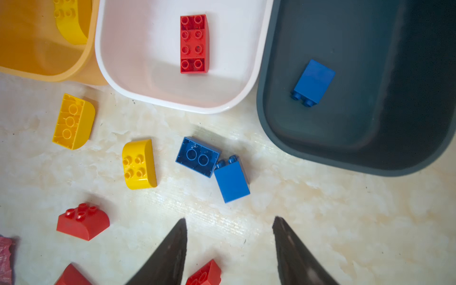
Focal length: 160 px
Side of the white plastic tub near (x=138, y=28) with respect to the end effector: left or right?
The white plastic tub near (x=138, y=28)? left.
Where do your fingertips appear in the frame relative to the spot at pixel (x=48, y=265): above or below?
The fingertips appear above the spot at pixel (x=48, y=265) in the frame.
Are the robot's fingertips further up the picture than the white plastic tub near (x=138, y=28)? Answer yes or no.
No.
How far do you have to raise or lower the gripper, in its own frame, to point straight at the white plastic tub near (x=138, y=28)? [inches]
The gripper should go 4.3 inches up.
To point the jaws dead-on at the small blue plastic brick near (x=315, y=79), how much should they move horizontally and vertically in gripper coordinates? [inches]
Move 3.9 inches right and 2.3 inches up.
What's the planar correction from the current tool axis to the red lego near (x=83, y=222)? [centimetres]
It's 18.9 centimetres left and 9.9 centimetres down.
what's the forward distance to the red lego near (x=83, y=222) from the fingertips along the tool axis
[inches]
Close to 3.1 inches.
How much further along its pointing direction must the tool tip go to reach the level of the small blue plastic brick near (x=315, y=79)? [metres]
Around 0.127 metres forward.
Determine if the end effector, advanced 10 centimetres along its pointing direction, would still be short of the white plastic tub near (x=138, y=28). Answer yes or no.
Yes
